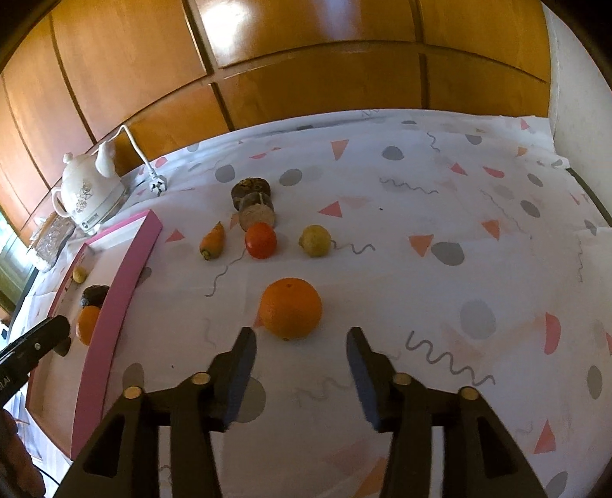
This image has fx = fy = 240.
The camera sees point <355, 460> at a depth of 8.7 cm.
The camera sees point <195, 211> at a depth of 27.9 cm.
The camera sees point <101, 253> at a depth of 27.9 cm.
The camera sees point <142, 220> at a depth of 26.4 cm.
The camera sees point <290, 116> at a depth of 40.5 cm.
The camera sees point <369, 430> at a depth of 9.8 cm.
